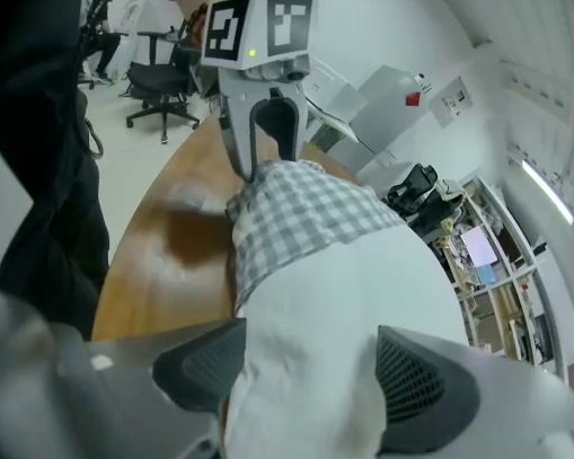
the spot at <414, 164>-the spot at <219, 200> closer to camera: spot at <219, 200>
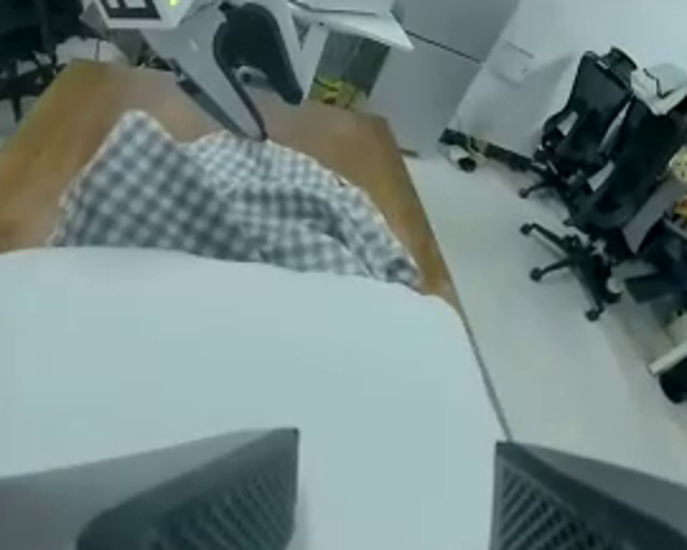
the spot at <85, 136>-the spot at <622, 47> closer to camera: spot at <85, 136>
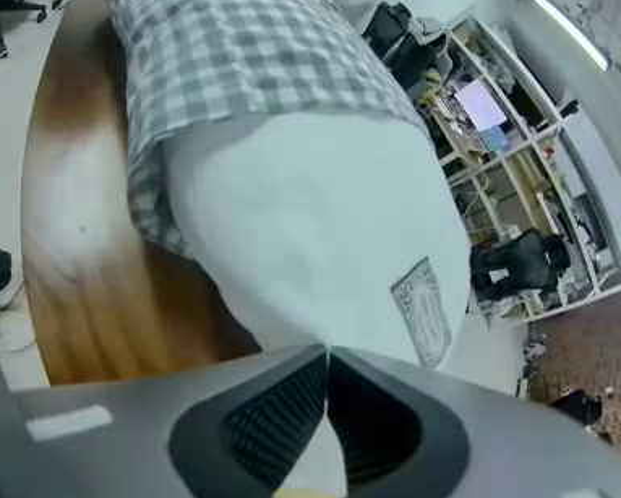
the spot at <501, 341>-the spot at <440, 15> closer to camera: spot at <440, 15>
